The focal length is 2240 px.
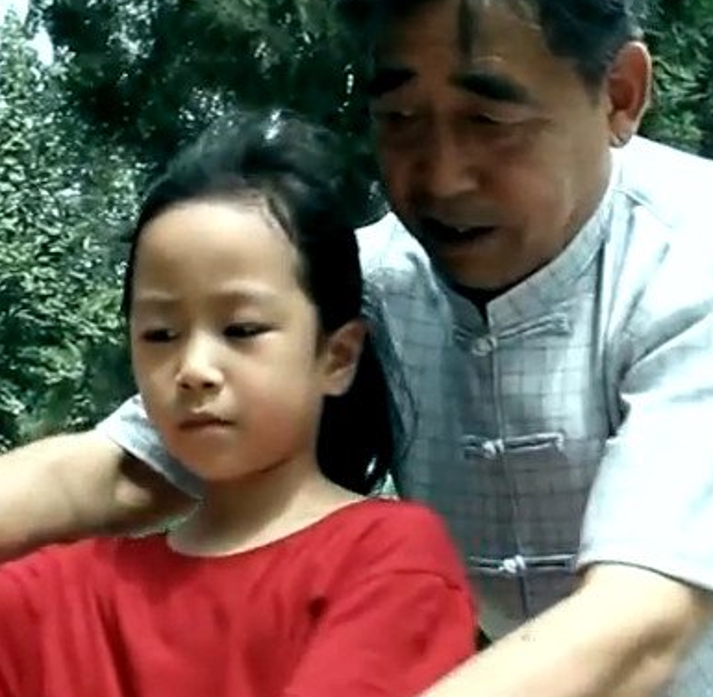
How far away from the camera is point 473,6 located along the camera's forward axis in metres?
1.43

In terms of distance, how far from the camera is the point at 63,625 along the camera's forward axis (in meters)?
1.44

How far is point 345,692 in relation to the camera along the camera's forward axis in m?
1.26

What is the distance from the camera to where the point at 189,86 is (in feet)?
32.7

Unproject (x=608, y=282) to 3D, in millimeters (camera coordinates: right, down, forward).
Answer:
(169, -44, 1515)

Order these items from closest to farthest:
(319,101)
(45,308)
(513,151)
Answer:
(513,151), (319,101), (45,308)

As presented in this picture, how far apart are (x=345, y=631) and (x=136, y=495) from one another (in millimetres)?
396

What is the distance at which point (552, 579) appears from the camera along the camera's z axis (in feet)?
5.23

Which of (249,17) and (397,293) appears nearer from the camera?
(397,293)

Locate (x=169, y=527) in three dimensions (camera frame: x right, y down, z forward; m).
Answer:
(-0.13, 0.13, 1.58)

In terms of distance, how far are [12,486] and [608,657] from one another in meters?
0.52

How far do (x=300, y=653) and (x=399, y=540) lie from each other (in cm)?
10

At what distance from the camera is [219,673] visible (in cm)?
137

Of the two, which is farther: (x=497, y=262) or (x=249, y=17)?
(x=249, y=17)

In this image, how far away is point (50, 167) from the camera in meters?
15.7

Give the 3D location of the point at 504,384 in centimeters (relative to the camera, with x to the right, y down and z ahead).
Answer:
(10, 3, 157)

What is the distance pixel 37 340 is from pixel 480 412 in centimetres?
1285

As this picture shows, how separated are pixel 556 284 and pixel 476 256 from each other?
0.06 m

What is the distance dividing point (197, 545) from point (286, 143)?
0.29 m

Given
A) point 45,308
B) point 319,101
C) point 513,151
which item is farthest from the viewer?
point 45,308

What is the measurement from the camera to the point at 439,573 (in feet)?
4.50

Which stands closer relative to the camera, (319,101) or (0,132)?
(319,101)

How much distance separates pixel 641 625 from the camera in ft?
4.22
